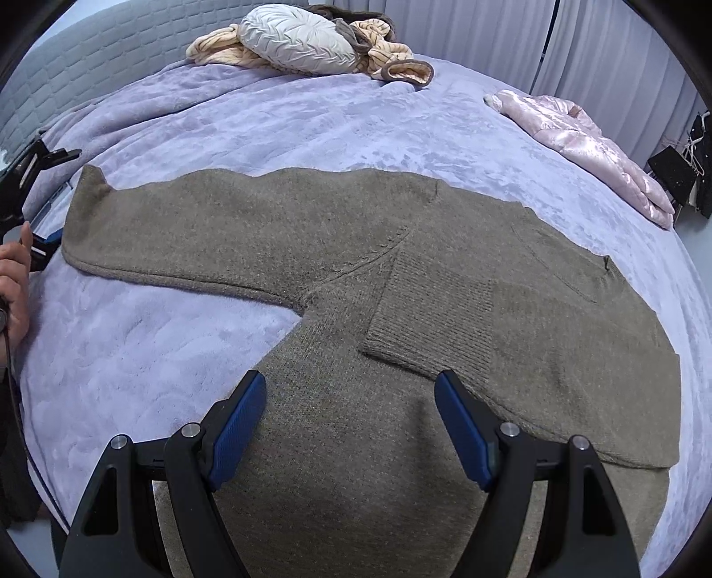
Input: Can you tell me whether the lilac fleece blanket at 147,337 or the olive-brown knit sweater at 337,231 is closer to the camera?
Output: The lilac fleece blanket, by the look of it.
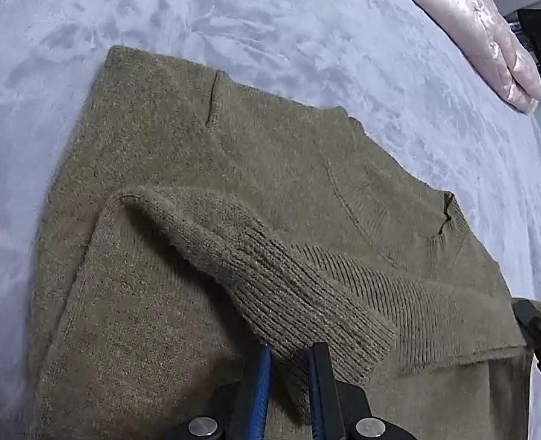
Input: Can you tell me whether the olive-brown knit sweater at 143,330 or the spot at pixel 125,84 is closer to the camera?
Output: The olive-brown knit sweater at 143,330, by the look of it.
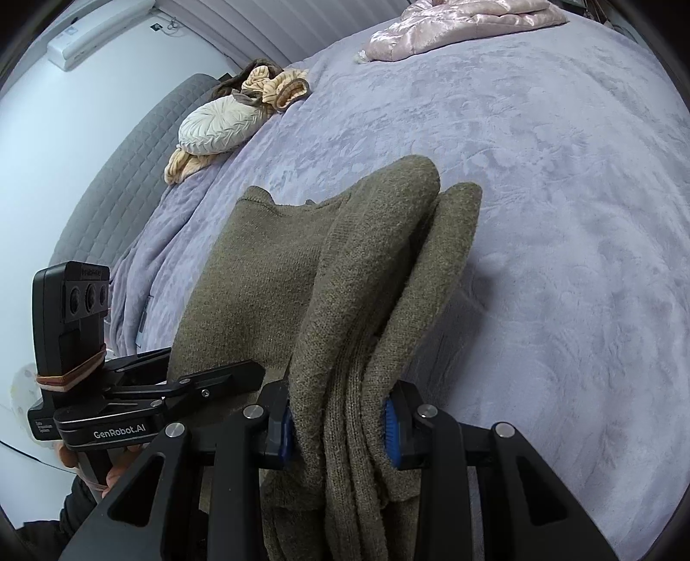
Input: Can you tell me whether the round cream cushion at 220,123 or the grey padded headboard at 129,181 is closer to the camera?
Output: The round cream cushion, by the look of it.
